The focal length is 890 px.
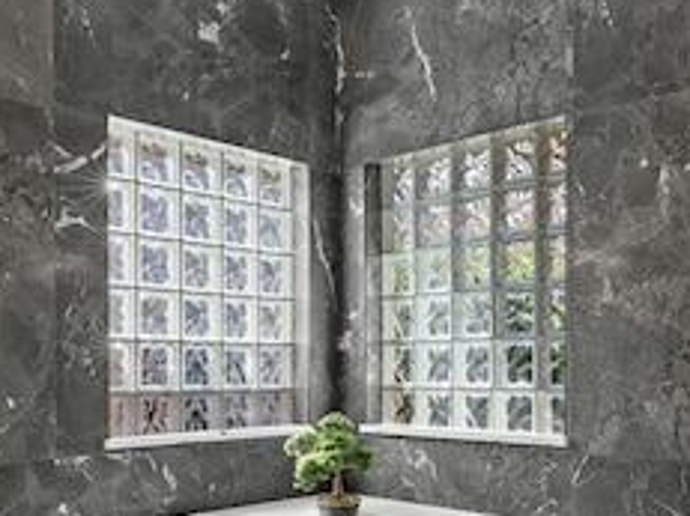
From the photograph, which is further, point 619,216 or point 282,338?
point 282,338

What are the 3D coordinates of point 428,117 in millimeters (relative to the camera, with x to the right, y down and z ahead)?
(336, -546, 3690)

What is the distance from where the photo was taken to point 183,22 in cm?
352

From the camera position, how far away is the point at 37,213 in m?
2.96

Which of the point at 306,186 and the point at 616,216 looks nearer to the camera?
the point at 616,216

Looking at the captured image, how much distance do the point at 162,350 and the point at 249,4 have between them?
1444 millimetres

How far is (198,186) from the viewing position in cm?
370

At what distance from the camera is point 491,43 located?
3.51m

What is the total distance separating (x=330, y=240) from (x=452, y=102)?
32.4 inches

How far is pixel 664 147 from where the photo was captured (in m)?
2.95

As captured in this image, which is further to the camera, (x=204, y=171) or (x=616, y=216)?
(x=204, y=171)

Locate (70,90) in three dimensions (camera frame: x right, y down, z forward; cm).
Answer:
(-93, -55, 312)

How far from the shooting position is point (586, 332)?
10.1ft

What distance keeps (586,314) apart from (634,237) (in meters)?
0.31

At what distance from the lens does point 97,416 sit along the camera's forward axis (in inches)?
120

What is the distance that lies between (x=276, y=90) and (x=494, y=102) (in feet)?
3.06

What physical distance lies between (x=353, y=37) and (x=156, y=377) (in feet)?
5.63

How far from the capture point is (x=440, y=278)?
12.3 ft

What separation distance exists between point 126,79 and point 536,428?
1.99m

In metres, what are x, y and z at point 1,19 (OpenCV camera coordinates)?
(-1.09, -0.74, 2.95)

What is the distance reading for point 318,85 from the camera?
4012mm
